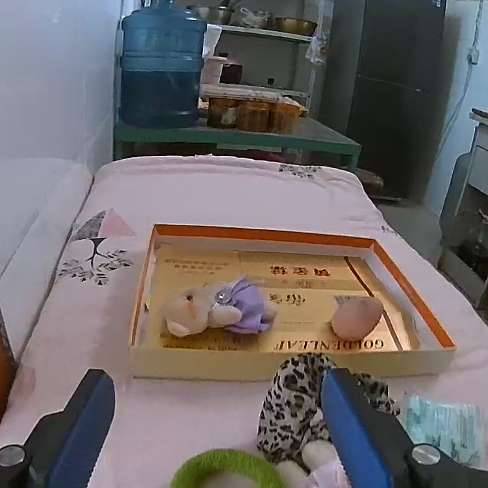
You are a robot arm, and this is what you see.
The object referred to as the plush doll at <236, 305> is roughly 10.5 centimeters long.
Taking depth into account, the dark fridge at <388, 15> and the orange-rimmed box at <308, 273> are 210.4 centimeters apart.
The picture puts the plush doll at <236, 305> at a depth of 36.3 centimeters.
